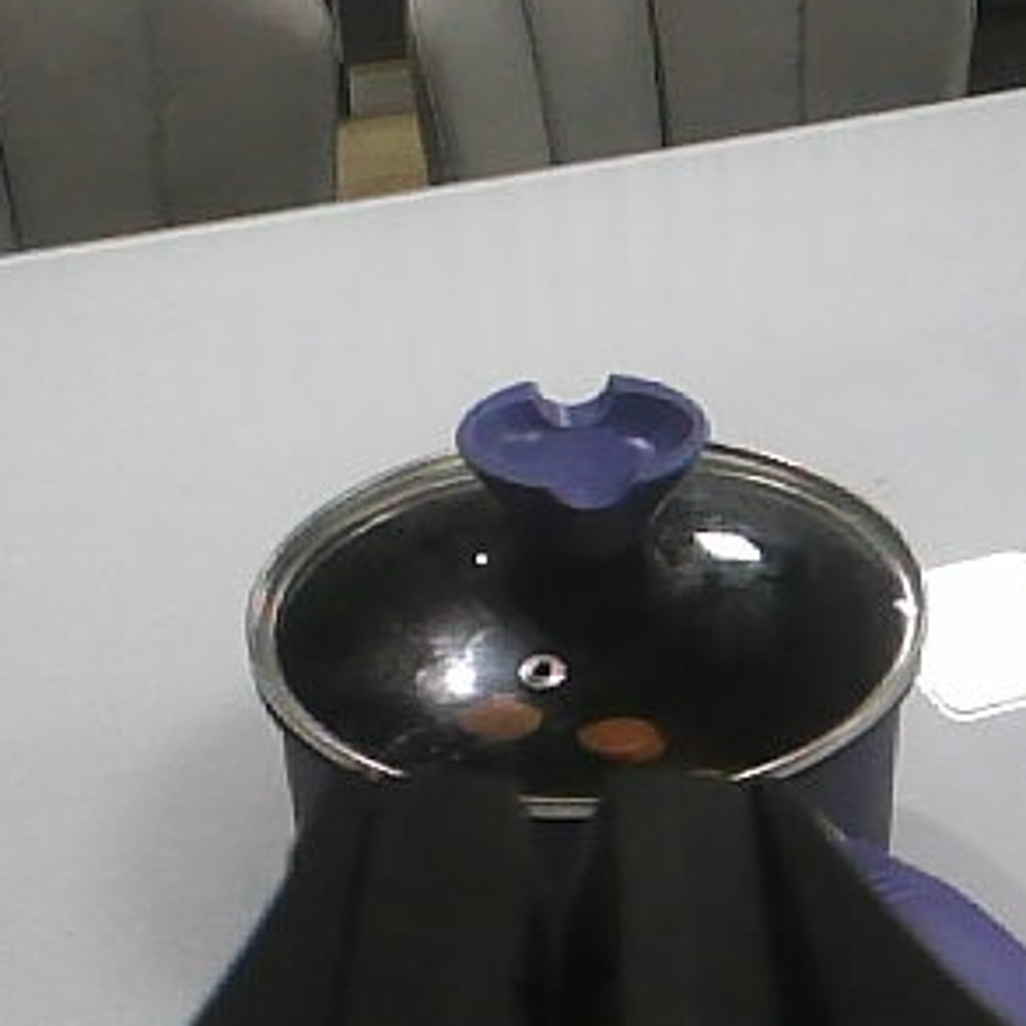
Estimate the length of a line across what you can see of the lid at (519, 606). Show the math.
Real size: about 17.0 cm
Edge pixels: (253, 660), (895, 532)
Apparent size = sqrt((895 - 253)^2 + (660 - 532)^2) = 655 px
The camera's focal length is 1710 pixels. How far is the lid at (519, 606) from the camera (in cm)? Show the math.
Depth = focal length * real size / apparent size = 1710 * 17.0 / 655 = 44.4 cm
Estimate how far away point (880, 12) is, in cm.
139.2
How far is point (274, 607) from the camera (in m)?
0.443
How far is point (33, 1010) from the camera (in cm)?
44.2
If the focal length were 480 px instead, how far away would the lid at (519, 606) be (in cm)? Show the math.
Depth = focal length * real size / apparent size = 480 * 17.0 / 655 = 12.5 cm
